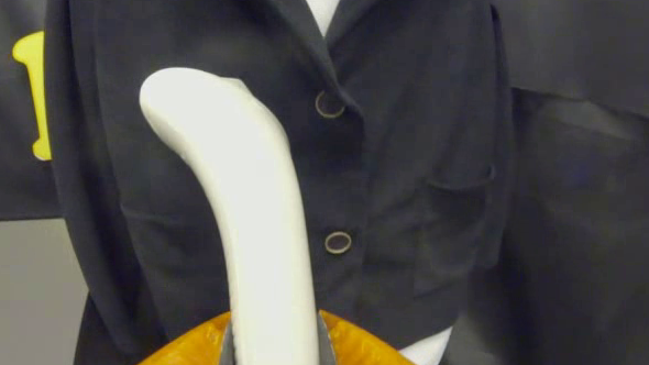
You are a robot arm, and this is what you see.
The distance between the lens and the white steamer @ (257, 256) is 11.3 cm.
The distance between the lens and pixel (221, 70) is 21.9 cm.
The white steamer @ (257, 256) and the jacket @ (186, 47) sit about 17.1 cm from each other.
